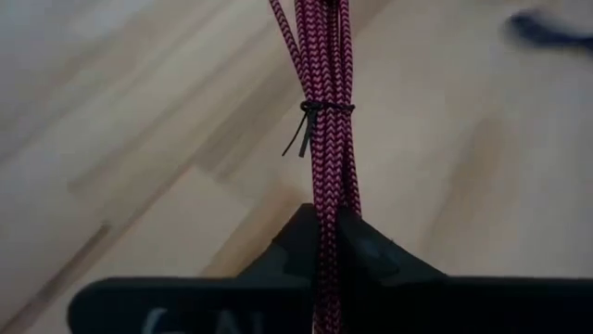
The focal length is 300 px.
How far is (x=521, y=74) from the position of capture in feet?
0.902

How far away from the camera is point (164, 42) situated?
0.678 ft

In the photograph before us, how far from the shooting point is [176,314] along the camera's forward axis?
0.034m

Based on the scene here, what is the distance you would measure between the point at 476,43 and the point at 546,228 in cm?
17.2

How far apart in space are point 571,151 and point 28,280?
0.388m

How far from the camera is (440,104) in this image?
24.1 centimetres

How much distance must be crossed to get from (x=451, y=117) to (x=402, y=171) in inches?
2.78

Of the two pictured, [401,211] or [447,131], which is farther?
[447,131]

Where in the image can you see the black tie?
[310,110]

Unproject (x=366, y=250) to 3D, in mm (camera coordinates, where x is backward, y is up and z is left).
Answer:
(-71, -19, -16)

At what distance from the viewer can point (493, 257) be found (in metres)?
0.203

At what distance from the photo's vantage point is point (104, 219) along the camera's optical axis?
0.529 ft

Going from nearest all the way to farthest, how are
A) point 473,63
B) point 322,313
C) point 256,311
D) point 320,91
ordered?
1. point 256,311
2. point 322,313
3. point 320,91
4. point 473,63

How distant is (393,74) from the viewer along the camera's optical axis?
241mm

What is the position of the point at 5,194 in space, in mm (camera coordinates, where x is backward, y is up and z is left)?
(-155, -13, 154)

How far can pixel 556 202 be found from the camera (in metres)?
0.232

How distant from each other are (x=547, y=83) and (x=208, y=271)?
0.334m

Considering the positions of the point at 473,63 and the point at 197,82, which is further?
the point at 473,63
